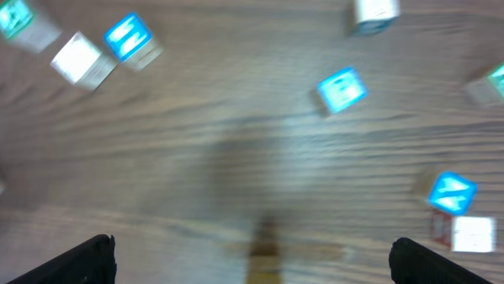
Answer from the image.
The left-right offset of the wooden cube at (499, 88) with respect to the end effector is 200 millimetres right.
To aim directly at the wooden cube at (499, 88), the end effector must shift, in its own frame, up.
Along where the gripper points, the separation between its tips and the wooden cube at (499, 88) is 159 millimetres.
